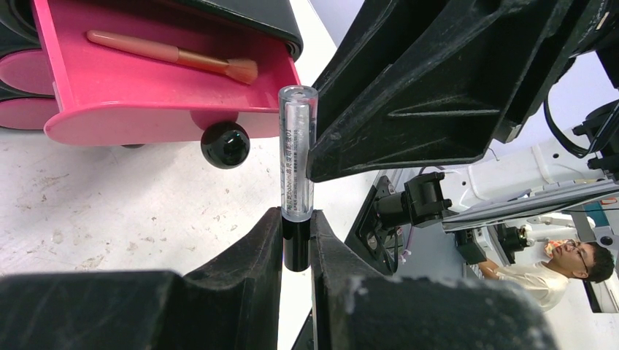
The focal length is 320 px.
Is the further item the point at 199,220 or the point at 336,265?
the point at 199,220

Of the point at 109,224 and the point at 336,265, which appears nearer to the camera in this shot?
the point at 336,265

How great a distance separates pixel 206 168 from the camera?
36.6 cm

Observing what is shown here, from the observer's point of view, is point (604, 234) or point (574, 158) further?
point (604, 234)

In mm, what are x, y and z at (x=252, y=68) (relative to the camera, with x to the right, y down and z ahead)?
(-43, -86, 246)

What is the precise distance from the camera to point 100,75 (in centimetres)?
17.4

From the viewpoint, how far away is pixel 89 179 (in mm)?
273

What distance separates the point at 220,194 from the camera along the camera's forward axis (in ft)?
1.212

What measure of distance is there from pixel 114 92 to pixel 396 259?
0.559m

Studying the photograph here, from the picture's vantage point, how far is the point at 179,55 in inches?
8.18

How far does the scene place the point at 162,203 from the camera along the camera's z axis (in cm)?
31.5

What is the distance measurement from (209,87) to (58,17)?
0.090 meters

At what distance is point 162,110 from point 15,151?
0.179 meters

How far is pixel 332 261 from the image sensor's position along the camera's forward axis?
0.276ft

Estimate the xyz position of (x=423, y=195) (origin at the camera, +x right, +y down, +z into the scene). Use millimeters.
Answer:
(195, 27, 534)

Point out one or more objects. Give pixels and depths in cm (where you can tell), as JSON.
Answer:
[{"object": "clear-capped tube", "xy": [298, 153]}, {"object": "orange-handled brush", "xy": [168, 55], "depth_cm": 20.2}]

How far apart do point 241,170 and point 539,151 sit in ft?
1.350

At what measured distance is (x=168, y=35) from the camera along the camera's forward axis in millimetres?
211
